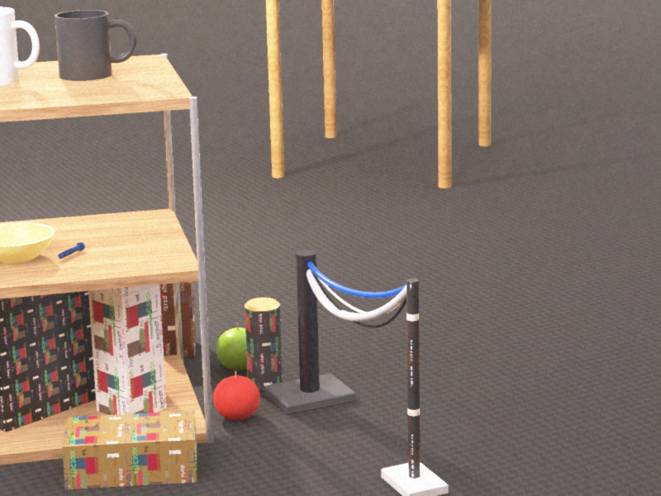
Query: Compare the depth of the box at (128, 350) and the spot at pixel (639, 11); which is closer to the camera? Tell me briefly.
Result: Looks like the box at (128, 350).
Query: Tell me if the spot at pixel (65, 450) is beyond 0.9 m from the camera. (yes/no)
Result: yes
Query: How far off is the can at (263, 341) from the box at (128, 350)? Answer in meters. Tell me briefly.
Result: Close to 0.23 m.
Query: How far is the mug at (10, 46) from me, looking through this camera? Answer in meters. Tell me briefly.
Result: 2.34 m from the camera.
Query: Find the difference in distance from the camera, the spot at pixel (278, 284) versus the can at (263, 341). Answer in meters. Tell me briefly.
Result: 0.51 m more distance.
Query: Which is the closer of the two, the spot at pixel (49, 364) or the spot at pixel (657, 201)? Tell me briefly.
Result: The spot at pixel (49, 364), I think.
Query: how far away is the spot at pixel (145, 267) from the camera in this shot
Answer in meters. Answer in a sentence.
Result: That's 2.32 m.
